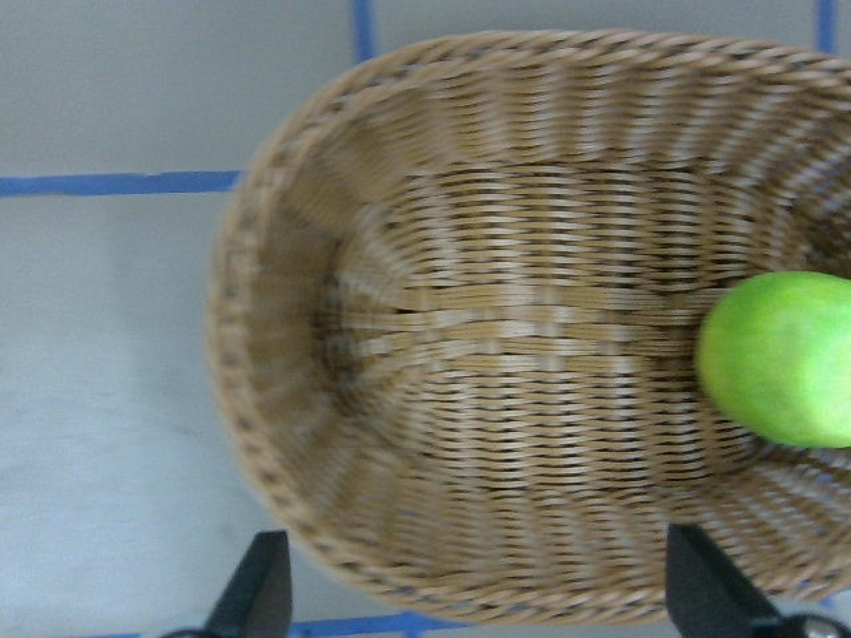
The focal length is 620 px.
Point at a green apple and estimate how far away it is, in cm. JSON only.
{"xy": [773, 359], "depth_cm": 26.0}
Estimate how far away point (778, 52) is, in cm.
24.6
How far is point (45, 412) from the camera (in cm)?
31.6
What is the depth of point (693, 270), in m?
0.305
